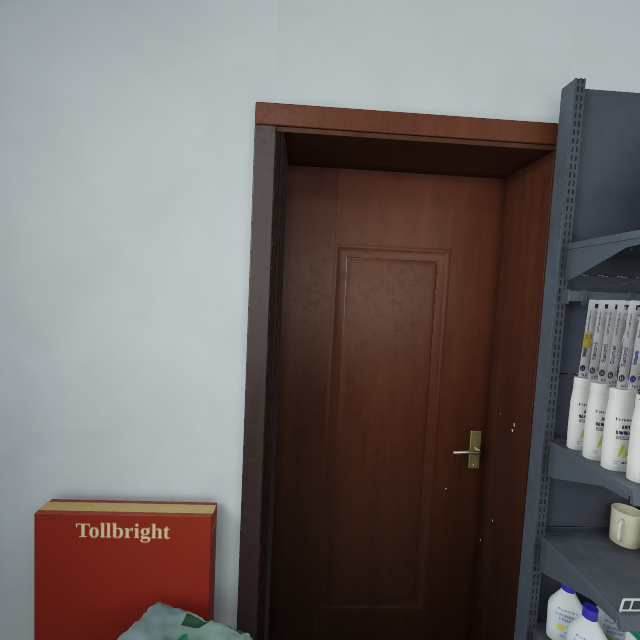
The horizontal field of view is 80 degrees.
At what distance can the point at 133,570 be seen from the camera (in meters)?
1.21

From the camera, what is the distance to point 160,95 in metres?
1.21

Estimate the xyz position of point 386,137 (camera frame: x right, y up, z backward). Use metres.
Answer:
(0.216, 0.594, -1.243)

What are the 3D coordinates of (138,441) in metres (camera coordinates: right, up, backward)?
(-0.611, -0.409, -1.286)

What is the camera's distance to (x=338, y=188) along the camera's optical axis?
1.54 meters

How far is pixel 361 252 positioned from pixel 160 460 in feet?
3.52

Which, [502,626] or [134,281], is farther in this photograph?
[502,626]

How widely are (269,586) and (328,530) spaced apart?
0.32m

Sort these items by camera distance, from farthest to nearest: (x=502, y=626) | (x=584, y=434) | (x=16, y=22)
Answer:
(x=502, y=626), (x=16, y=22), (x=584, y=434)

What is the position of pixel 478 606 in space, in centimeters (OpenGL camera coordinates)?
(68.1, -123.1, -164.1)

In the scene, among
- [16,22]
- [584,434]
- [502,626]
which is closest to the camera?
[584,434]

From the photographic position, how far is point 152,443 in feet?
4.23

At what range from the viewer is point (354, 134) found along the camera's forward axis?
123.8 centimetres

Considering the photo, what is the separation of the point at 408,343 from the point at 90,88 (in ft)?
4.69

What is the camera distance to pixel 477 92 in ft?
4.13

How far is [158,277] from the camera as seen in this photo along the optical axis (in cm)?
125.2

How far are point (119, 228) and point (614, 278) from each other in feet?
5.20

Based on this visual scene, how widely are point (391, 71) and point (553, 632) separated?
1859 mm

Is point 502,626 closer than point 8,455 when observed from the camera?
No

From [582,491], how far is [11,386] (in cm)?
189.9

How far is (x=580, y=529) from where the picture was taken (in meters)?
1.25

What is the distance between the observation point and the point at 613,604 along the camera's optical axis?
0.96 meters

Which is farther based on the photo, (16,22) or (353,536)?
(353,536)
